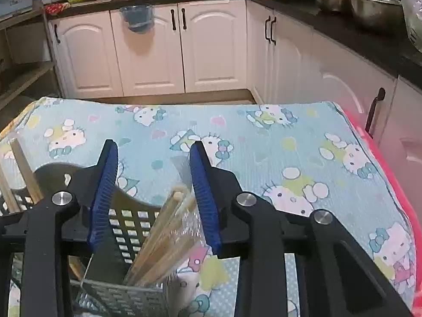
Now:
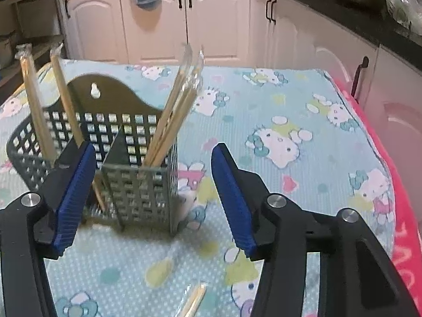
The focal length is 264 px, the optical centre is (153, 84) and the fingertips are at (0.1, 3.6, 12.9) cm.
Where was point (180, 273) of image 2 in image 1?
out of view
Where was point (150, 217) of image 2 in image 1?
[145, 313]
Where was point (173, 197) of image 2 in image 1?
[172, 281]
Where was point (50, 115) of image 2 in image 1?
[22, 199]
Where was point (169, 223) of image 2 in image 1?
[167, 315]
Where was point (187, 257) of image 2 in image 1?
out of view
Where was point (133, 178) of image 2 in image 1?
[122, 292]
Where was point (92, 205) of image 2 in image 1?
[81, 294]
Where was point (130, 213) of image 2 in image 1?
[121, 308]
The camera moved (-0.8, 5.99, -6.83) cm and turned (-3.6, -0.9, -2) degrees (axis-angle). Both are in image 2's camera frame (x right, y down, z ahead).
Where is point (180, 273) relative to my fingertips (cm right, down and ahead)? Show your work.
Same point in image 1: out of view, so can't triangulate
Depth by eye ≈ 21.3 cm
Right of the camera ≈ 2.7 cm
Down from the camera ≈ 18.9 cm
From the fingertips = (right, down, depth) - fingertips = (2.7, 18.9, 21.3) - (0.1, 3.6, 12.9) = (2.6, 15.3, 8.4) cm
Would the fingertips close on that exact spot? no
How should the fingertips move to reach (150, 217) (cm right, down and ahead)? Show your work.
Same point in image 1: (145, 313)
Lens distortion: too large to triangulate
Depth by eye ≈ 25.9 cm
Right of the camera ≈ -0.4 cm
Down from the camera ≈ 14.4 cm
From the fingertips = (right, down, depth) - fingertips = (-0.4, 14.4, 25.9) - (0.1, 3.6, 12.9) = (-0.5, 10.8, 13.0) cm
Would the fingertips close on that exact spot? no
